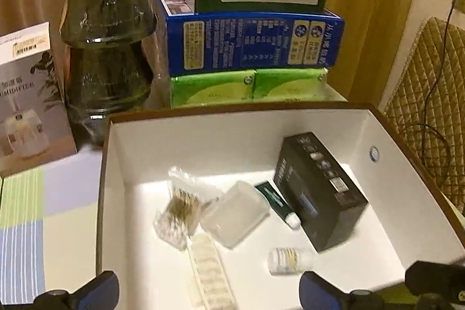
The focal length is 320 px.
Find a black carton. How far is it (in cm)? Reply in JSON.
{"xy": [320, 191], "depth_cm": 33.1}
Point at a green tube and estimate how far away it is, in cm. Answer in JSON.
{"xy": [275, 201], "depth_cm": 40.6}
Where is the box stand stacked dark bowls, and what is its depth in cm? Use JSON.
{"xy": [107, 48], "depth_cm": 35.8}
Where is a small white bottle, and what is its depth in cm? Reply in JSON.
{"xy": [288, 260], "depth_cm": 32.9}
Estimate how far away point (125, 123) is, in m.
0.349
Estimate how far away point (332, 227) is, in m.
0.325
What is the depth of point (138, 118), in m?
0.348
